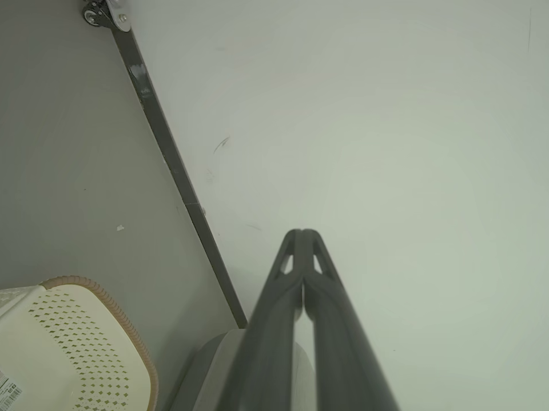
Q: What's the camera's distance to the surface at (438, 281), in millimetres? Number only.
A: 786
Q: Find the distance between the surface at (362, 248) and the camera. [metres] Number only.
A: 0.786
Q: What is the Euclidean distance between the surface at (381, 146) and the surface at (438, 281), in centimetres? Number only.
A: 46.4
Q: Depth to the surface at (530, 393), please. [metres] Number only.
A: 0.951
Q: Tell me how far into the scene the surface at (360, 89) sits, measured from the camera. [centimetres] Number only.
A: 57.8
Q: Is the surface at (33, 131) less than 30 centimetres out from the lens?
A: No.
